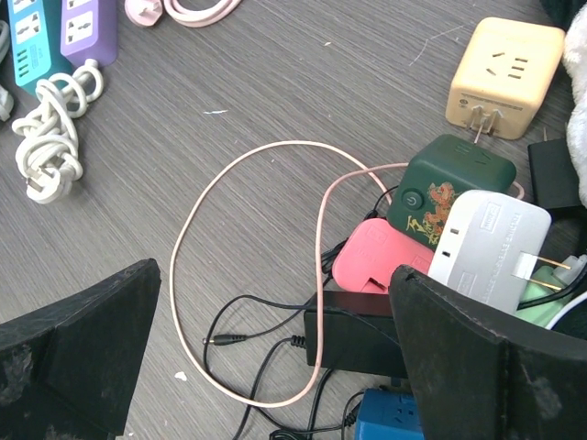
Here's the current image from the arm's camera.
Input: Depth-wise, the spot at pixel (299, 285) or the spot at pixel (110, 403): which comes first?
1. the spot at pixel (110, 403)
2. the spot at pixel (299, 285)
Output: 1
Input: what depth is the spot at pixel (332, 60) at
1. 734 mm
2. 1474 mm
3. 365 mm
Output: 3
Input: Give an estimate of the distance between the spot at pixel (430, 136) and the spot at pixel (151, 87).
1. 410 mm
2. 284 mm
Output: 2
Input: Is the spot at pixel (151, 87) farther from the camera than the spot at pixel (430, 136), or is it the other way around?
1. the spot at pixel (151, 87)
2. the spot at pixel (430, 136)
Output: 1
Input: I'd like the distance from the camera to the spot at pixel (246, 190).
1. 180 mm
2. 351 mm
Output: 2
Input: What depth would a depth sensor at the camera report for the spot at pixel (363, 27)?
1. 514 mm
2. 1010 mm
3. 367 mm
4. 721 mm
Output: 3
